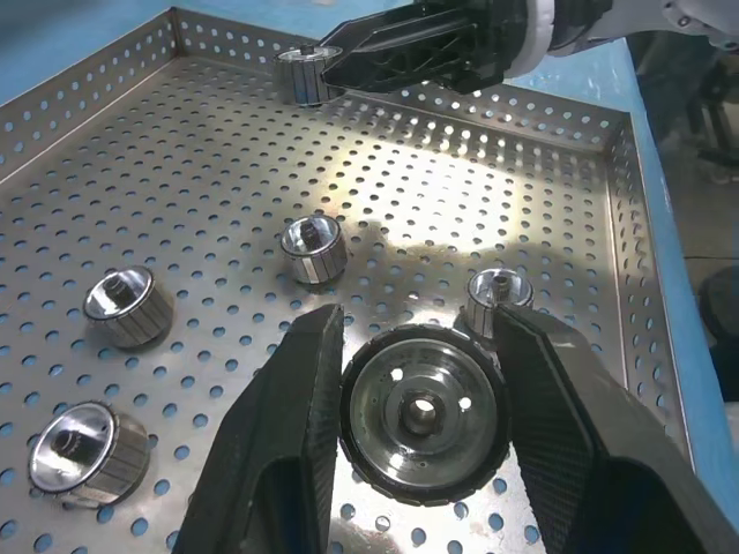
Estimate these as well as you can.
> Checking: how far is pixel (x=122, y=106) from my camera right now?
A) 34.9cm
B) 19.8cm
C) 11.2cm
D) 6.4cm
A
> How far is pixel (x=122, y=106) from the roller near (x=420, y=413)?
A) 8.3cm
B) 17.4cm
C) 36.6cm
C
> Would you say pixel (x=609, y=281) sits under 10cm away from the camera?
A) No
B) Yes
A
